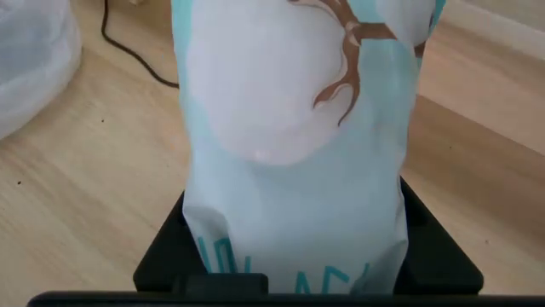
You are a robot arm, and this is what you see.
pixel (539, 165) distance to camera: 36.2 centimeters
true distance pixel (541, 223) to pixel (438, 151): 13.6 centimeters
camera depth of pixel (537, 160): 36.5 centimeters
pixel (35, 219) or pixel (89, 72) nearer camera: pixel (35, 219)
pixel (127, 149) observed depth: 31.7 centimeters
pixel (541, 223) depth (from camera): 32.7 centimeters
